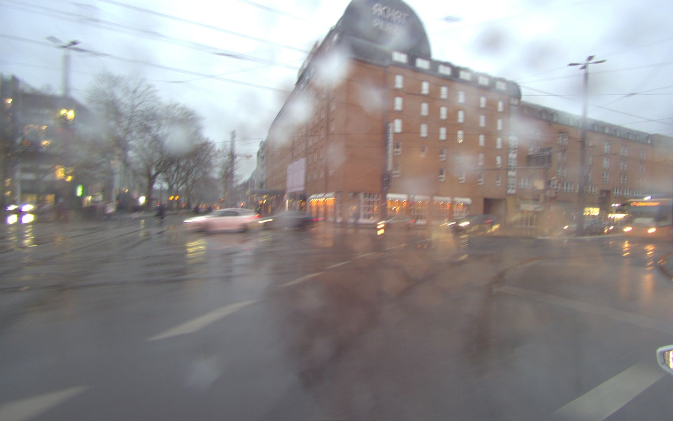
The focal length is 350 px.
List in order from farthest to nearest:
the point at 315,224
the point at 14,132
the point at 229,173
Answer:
the point at 14,132, the point at 229,173, the point at 315,224

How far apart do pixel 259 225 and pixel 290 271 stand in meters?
14.8

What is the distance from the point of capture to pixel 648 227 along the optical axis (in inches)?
932

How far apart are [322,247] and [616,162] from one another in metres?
81.3

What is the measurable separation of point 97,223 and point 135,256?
96.5 feet

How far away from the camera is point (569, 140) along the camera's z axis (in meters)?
62.0

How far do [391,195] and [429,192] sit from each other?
662 centimetres

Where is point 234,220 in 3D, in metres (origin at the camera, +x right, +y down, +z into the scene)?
(-6.45, 0.47, 21.25)

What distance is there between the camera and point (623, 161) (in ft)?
233

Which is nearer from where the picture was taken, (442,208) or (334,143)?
(334,143)

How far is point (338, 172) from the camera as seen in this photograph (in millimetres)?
43125

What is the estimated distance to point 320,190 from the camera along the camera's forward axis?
48678 mm

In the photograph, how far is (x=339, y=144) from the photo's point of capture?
43027 mm

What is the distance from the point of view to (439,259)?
10546 millimetres

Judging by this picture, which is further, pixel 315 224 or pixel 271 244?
pixel 315 224

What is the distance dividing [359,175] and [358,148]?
3.09 metres

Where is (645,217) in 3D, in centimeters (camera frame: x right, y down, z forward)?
(2152, 29, 2426)

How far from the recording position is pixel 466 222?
29889 mm

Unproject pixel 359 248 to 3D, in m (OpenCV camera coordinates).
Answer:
(0.74, 1.22, 12.41)

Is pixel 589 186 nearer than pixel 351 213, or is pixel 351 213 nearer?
pixel 351 213

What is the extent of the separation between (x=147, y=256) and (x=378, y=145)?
122ft

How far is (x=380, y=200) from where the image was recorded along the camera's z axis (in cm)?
4389

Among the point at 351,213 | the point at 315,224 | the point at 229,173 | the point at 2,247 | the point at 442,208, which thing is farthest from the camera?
the point at 442,208
